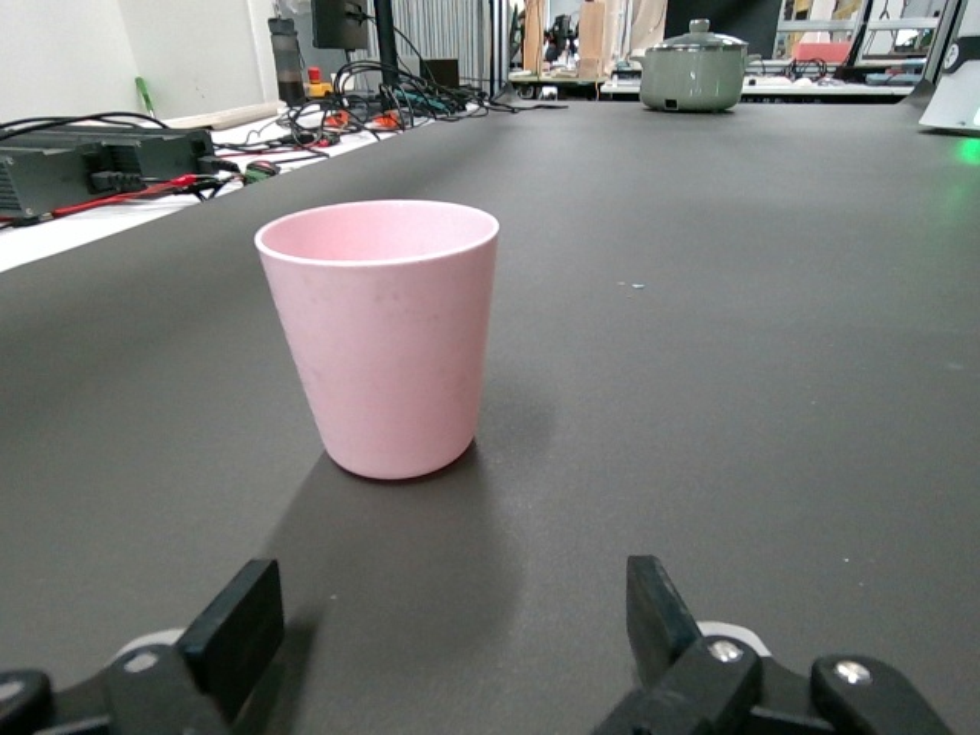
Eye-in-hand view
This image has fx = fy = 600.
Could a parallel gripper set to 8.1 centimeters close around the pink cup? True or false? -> true
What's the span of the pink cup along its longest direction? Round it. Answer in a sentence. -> It's 10 centimeters long.
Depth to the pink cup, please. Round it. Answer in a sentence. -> The pink cup sits about 16 centimeters away.
